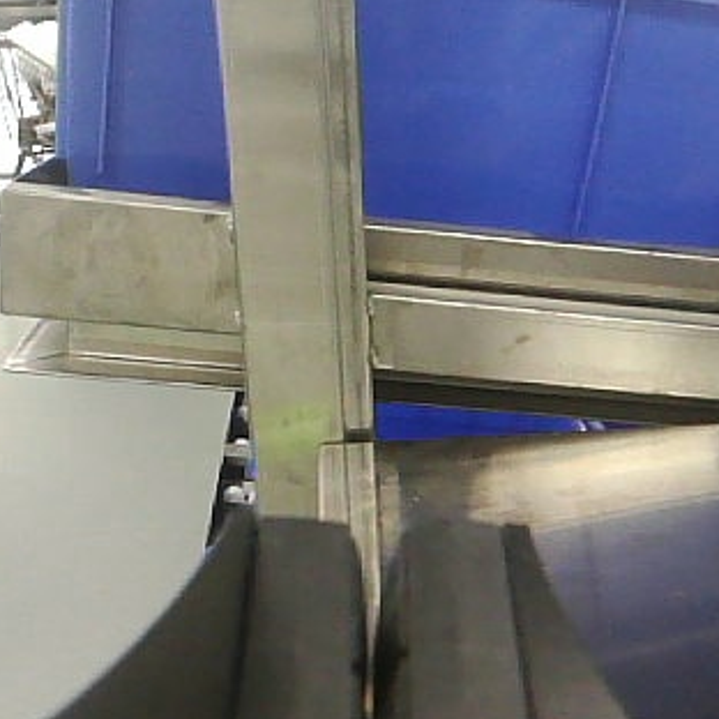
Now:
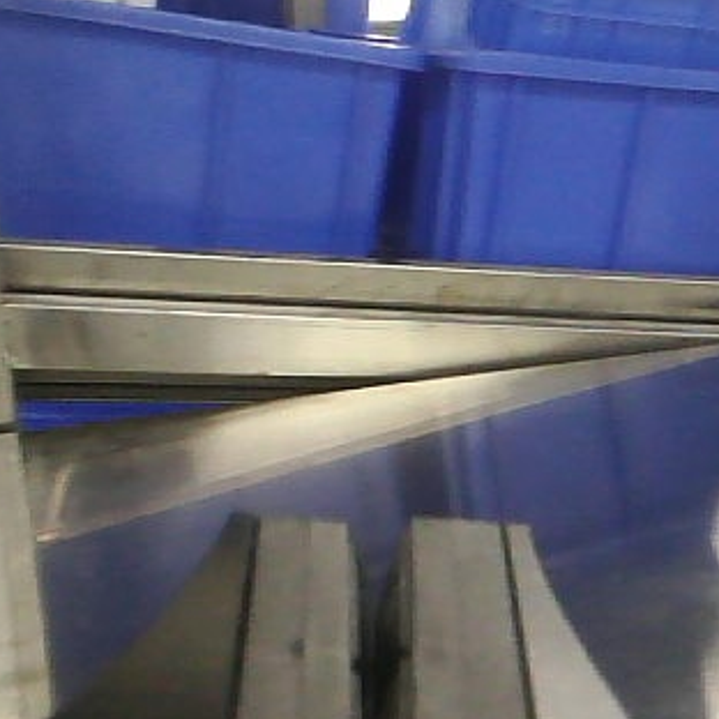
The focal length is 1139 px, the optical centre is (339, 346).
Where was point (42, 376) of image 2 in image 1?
[405, 379]
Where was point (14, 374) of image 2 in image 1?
[375, 375]
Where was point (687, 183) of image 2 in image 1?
out of view
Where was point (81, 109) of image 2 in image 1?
[451, 70]
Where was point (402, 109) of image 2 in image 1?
out of view
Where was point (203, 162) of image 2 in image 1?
[583, 134]
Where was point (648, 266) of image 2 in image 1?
out of view
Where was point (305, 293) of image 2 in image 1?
[709, 296]
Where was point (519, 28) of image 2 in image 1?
out of view
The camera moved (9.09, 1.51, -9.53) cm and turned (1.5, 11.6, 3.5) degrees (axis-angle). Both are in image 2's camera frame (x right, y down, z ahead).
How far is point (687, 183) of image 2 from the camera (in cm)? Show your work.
Match in image 1: out of view, so can't triangulate
Depth by eye ≈ 81.3 cm
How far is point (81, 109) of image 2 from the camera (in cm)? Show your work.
Match in image 1: (451, 70)
Lens distortion: small
Corrected for the turn = (451, 70) rotated by (-1.5, -11.6, -3.5) degrees = (204, 102)
Shift in x = 204 − 81 = 123 px
Pixels from centre = 204 − 339 = -135 px
Depth = (focal length × move right − pixels from centre × move ahead) / shift = (1139 × 9.09 − (-135) × (-9.53)) / 123 = (10353.51 − 1286.55) / 123 = 9066.96 / 123 = 73.7 cm
